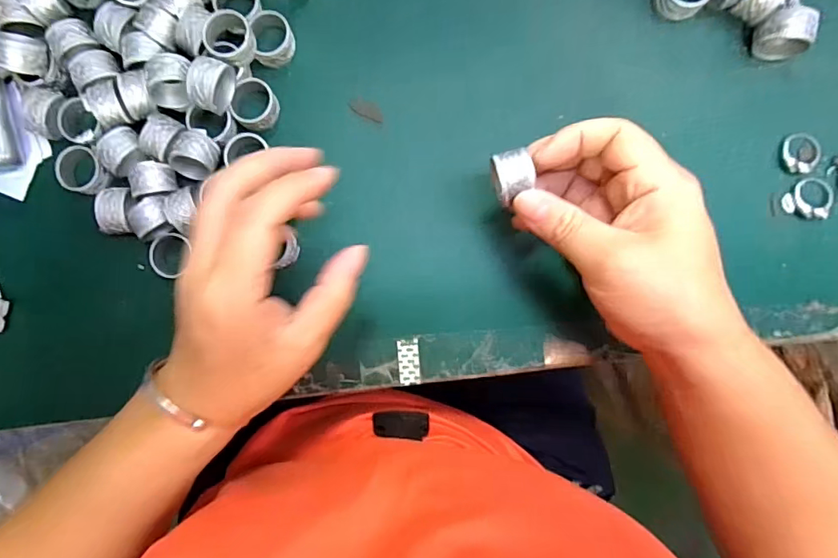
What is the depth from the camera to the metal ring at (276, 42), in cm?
30.1
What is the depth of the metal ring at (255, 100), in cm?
30.2
